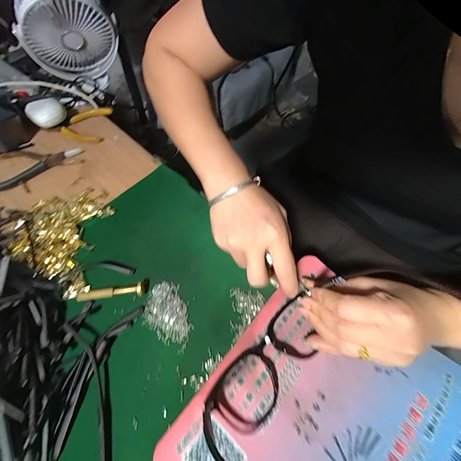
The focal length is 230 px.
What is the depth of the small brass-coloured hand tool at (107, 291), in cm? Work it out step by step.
Edges: (75, 299), (149, 286)
Actual size across the view ≈ 8.4 cm
Size in pixels = sqrt((149 - 75)^2 + (299 - 286)^2) = 75 px
Depth = focal length * actual size / size in pixels = 230 * 8.4 / 75 = 25.8 cm
